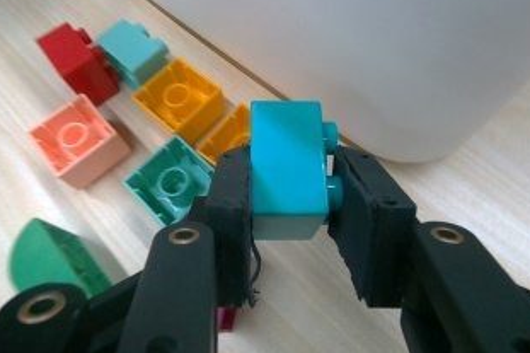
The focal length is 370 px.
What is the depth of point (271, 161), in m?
0.096
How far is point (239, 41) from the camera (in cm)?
17.6
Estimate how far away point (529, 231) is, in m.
0.159
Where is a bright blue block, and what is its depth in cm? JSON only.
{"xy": [288, 167], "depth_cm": 9.5}
